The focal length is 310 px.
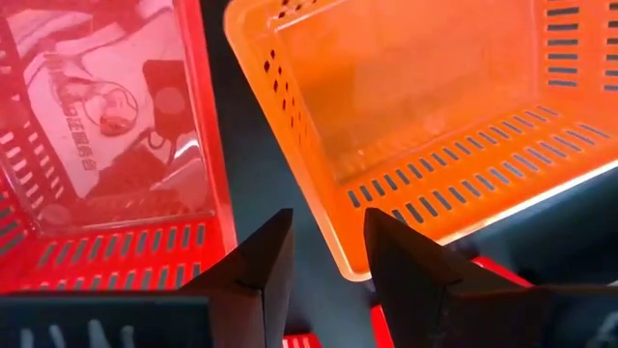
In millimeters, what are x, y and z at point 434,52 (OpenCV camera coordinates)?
(62, -59, 154)

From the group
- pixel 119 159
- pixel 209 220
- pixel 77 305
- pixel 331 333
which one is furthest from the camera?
pixel 331 333

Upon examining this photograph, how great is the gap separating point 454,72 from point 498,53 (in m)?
0.025

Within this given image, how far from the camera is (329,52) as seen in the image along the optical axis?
144 mm

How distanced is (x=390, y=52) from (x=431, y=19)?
2.4 cm

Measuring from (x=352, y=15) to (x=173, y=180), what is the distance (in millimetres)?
113

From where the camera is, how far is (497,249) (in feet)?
0.725

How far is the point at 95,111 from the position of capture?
13.3cm

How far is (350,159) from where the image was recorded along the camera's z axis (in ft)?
0.555

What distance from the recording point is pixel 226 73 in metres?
0.139

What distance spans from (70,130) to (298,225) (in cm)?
11.8

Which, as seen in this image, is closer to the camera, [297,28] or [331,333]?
[297,28]

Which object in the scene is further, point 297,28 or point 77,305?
point 297,28

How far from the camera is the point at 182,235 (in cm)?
16.2

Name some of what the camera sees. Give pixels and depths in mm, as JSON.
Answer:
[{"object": "pinkish-red basket", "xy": [106, 126], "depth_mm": 137}]

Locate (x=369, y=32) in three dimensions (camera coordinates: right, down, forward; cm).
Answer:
(2.8, -6.5, 14.4)

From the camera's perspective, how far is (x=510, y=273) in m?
0.221

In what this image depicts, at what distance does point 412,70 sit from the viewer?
0.510 feet
